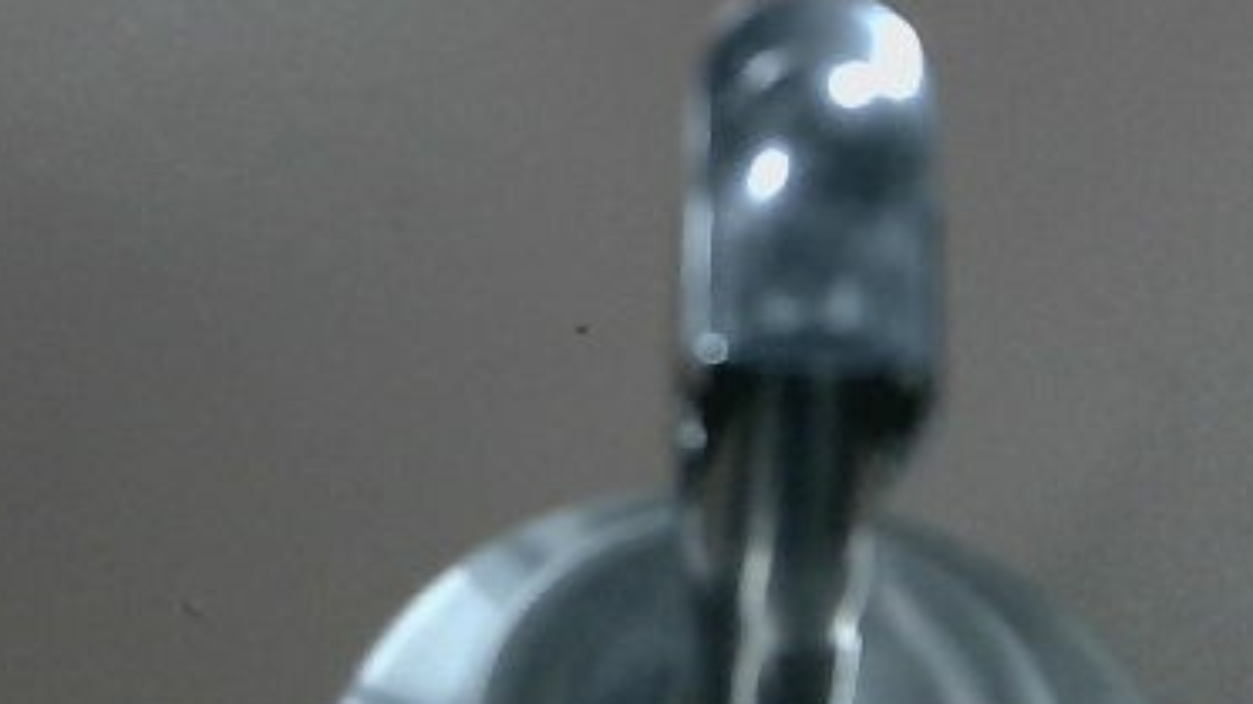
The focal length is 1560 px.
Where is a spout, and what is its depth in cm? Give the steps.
Pixel: (810, 227)
Opposite edges: (682, 378), (934, 378)
Span in pixels = 934 - 682 = 252 px
Real span ≈ 2.1 cm
Depth = focal length · real span / span in pixels = 1560 · 2.1 / 252 = 13.0 cm
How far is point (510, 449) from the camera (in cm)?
30.6
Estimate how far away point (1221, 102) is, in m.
0.355
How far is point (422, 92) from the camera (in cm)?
38.5
